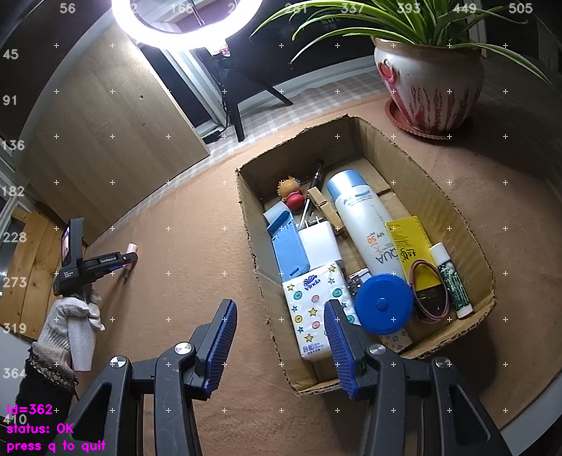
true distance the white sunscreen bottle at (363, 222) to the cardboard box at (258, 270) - 0.106 m.
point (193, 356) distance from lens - 0.071 m.
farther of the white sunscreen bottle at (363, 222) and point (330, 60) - Point (330, 60).
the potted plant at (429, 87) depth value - 0.189 m.
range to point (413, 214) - 0.216 m.
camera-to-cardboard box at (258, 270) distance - 0.191 m.
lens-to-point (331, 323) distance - 0.098 m.
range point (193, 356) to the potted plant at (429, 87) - 0.320 m.
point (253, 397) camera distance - 0.186 m.
